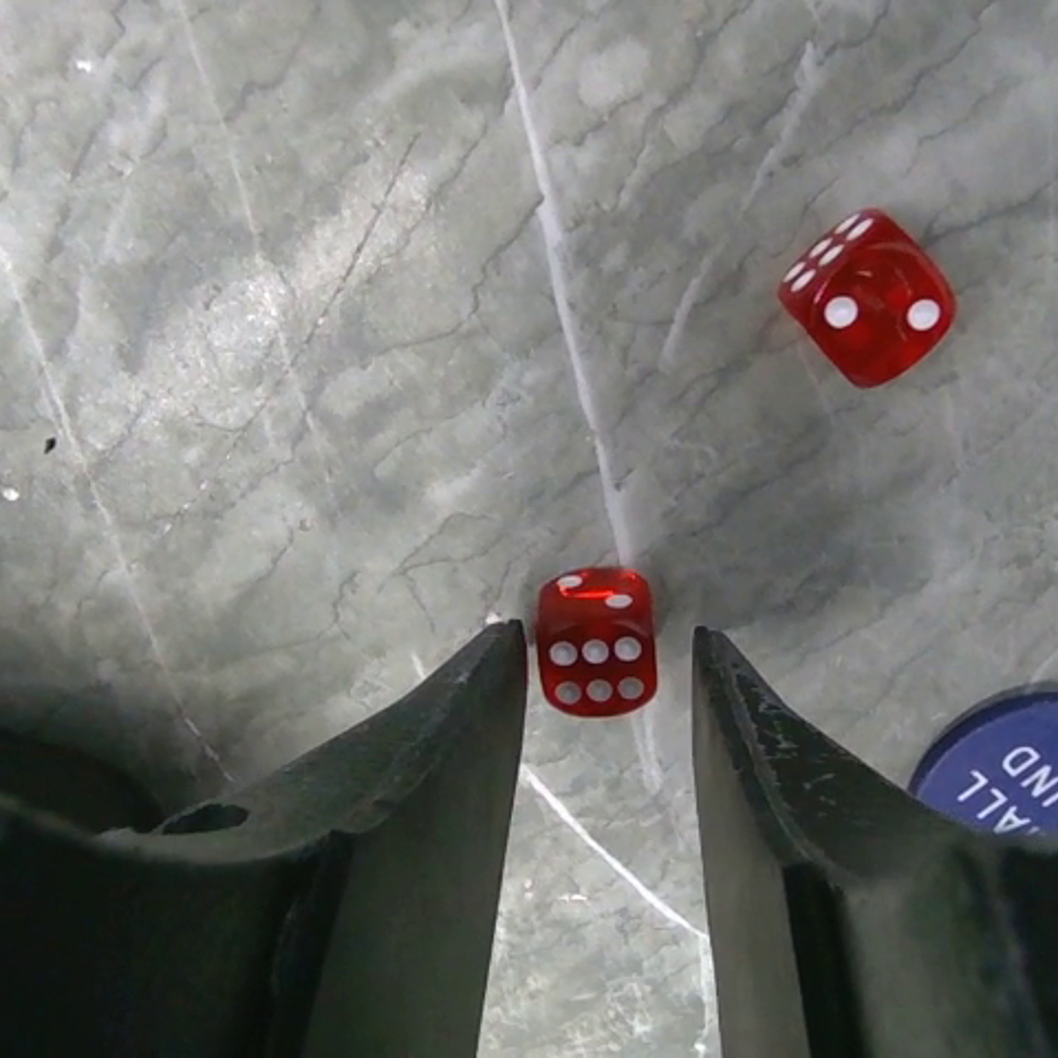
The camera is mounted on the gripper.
the red die at (865, 292) width (real) (centimetres) = 1.7
camera depth of the red die at (865, 292) (centimetres) = 12.1
